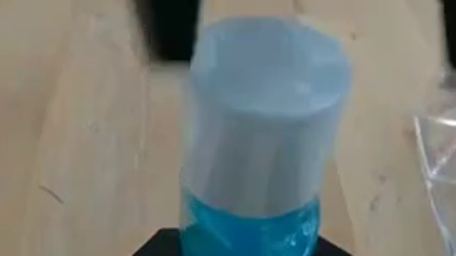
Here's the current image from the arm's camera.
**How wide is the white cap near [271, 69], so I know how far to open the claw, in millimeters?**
Something like 19 millimeters.

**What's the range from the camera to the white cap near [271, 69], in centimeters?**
6.7 centimeters, roughly.

